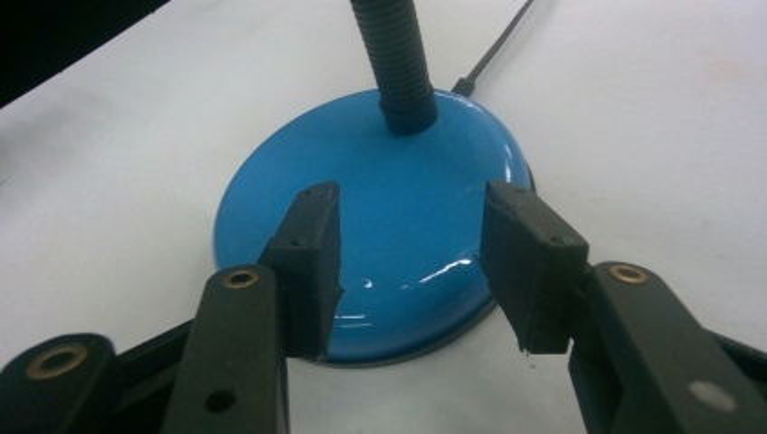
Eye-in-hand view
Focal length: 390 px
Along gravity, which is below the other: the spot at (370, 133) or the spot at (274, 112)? The spot at (274, 112)
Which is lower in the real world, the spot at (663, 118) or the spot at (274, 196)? The spot at (663, 118)
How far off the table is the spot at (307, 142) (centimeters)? 2.6 cm
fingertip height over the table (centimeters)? 4.6 cm
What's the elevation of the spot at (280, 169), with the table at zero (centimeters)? 2.6 cm
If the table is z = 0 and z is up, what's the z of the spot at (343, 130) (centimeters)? 2.6 cm
